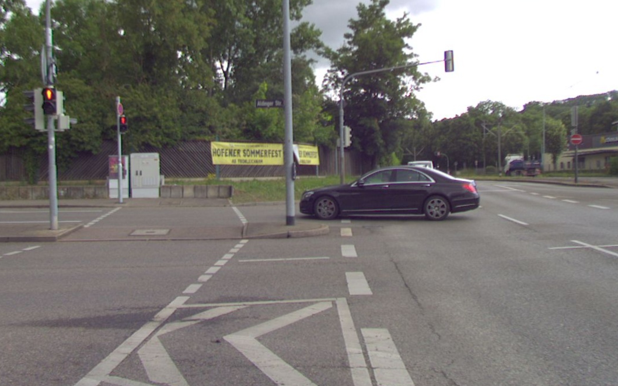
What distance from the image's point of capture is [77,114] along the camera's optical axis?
76.3 feet

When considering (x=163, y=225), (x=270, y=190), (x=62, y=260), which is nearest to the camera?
(x=62, y=260)

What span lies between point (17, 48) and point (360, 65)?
20.5m

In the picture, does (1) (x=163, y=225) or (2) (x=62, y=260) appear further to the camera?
(1) (x=163, y=225)

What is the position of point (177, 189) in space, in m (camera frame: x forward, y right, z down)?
(23.73, -5.47, -0.13)

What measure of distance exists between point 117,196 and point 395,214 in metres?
11.1

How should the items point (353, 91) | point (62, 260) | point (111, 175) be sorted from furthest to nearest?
point (353, 91) → point (111, 175) → point (62, 260)

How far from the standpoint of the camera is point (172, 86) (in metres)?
27.1

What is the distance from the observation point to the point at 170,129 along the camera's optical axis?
81.8 feet

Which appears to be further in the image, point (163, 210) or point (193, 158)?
point (193, 158)

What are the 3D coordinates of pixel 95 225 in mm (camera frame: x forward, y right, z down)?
(15364, -5740, 852)

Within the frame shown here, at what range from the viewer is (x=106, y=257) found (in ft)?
32.9

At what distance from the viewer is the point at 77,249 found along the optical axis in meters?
11.3

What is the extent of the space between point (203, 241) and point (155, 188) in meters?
11.9

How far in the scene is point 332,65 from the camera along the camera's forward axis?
135 ft

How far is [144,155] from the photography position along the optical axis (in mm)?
23546

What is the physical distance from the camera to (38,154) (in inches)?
914

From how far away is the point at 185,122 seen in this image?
25.9 meters

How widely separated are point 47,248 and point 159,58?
19185mm

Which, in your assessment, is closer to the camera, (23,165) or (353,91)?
(23,165)

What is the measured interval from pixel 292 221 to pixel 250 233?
3.61m

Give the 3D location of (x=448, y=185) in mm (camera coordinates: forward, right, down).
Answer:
(15828, 3694, -200)

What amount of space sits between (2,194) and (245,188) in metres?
9.90
